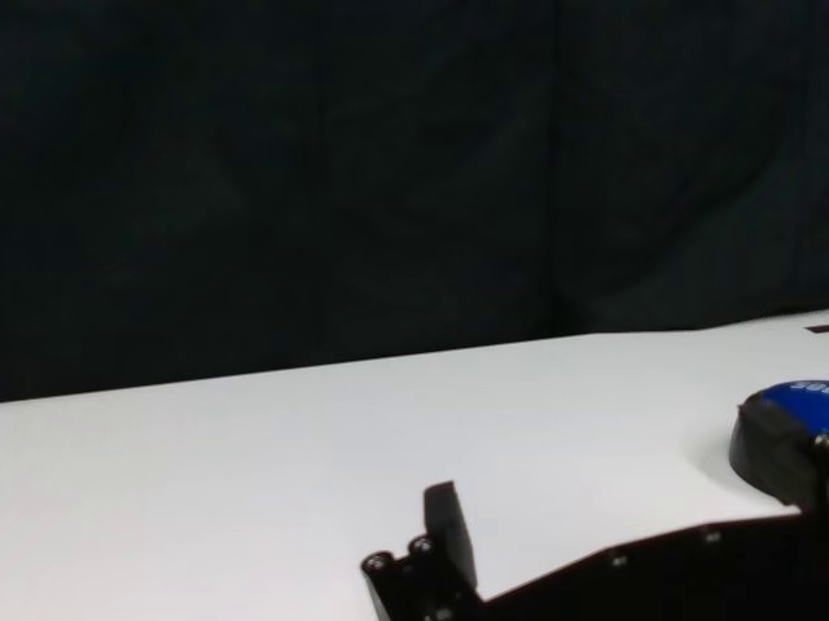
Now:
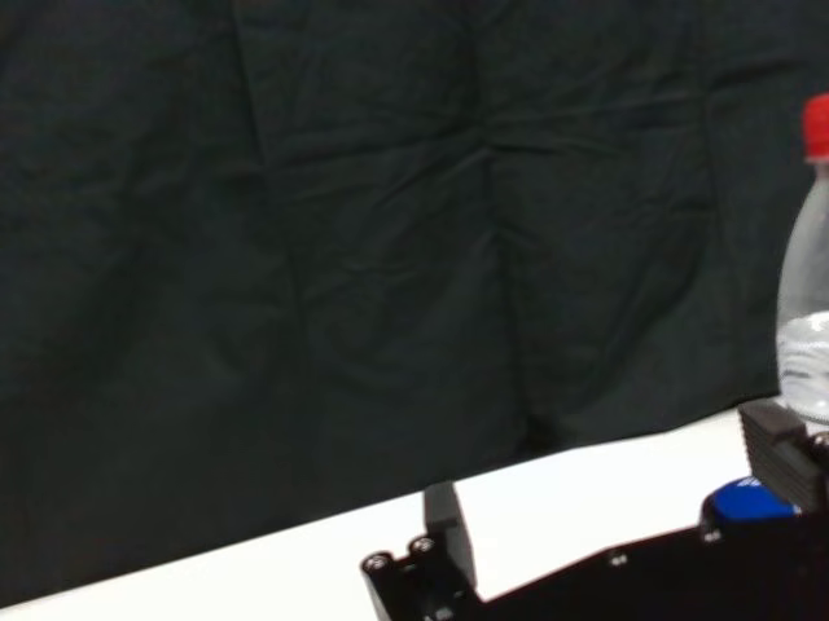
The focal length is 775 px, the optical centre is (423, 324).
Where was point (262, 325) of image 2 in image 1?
[276, 143]
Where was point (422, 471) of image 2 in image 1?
[431, 333]
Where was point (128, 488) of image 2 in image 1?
[112, 302]
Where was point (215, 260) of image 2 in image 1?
[231, 57]
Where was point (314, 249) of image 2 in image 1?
[345, 61]
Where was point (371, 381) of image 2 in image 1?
[389, 227]
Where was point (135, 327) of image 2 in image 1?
[133, 122]
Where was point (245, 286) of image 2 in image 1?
[262, 94]
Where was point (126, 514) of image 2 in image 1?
[107, 329]
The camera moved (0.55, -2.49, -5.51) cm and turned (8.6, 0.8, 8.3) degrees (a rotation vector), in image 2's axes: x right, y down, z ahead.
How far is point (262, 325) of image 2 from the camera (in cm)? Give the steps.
Match in image 1: (276, 143)
Lens distortion: small
Corrected for the turn = (276, 143) rotated by (-8.6, -0.8, -8.3) degrees = (252, 285)
Shift in y = 285 - 325 = -40 px
Pixels from centre = 285 - 324 = -39 px
Depth = (focal length * move down - pixels from centre * move ahead) / shift = (775 * (-2.49) - (-39) * (-5.51)) / (-40) = (-1929.75 - 214.89) / (-40) = -2144.64 / (-40) = 53.6 cm
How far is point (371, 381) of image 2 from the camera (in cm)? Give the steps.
Match in image 1: (389, 227)
Lens distortion: small
Corrected for the turn = (389, 227) rotated by (-8.6, -0.8, -8.3) degrees = (373, 350)
Shift in y = 350 - 381 = -31 px
Pixels from centre = 350 - 324 = 26 px
Depth = (focal length * move down - pixels from centre * move ahead) / shift = (775 * (-2.49) - 26 * (-5.51)) / (-31) = (-1929.75 - (-143.26)) / (-31) = -1786.49 / (-31) = 57.6 cm
